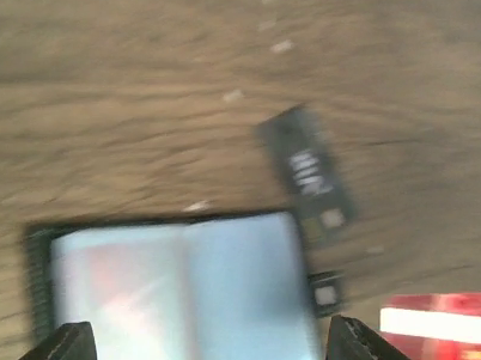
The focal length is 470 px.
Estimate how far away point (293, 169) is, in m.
0.29
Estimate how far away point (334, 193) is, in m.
0.31
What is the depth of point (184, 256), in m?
0.23
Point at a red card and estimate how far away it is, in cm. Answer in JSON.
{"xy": [472, 340], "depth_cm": 16.9}
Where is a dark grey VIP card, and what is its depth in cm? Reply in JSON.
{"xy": [304, 164], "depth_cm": 30.1}
